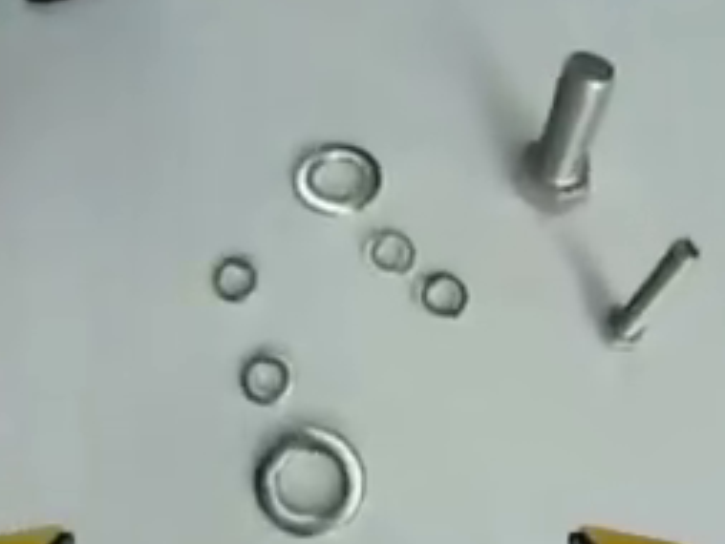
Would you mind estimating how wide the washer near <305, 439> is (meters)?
0.03
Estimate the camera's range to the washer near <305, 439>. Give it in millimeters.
194
